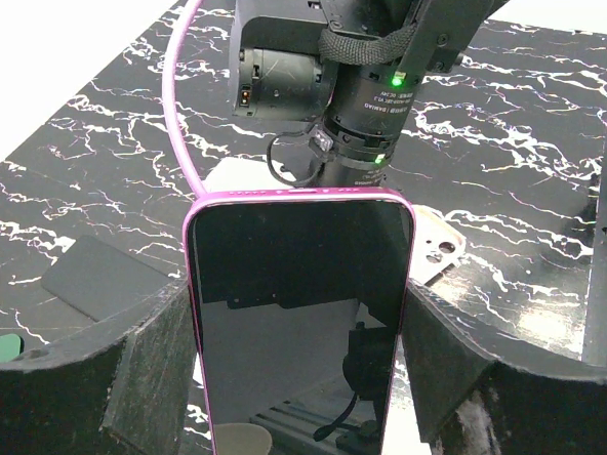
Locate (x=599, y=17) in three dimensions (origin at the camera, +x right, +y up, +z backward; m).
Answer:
(0.458, 0.324, -0.614)

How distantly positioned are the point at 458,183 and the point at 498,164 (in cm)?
5.7

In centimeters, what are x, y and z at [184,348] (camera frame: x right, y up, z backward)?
(-3.5, -3.6, -11.7)

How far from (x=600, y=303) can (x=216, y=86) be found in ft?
1.745

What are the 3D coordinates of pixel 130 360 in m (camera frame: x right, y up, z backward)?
(-0.036, -0.027, -0.082)

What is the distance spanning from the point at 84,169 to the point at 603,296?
594mm

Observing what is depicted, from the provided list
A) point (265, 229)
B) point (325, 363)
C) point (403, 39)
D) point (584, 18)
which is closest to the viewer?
point (265, 229)

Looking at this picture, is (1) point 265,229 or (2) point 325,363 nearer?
(1) point 265,229

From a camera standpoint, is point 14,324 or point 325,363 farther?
point 14,324

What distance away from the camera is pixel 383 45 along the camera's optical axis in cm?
21.2

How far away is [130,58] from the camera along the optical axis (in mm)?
641

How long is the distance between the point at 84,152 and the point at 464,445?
0.570m

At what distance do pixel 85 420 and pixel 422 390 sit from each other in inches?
3.53

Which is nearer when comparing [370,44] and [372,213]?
[372,213]

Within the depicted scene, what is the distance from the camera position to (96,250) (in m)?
0.434

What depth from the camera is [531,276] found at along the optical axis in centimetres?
37.9

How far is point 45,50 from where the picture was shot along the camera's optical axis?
1.818 feet

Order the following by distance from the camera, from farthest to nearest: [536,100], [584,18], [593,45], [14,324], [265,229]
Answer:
[584,18], [593,45], [536,100], [14,324], [265,229]

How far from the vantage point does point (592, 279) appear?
37.1cm

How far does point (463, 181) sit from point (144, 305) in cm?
41.3

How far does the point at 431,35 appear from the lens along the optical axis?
0.198 metres

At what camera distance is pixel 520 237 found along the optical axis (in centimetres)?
40.3

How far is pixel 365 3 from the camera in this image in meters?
0.232
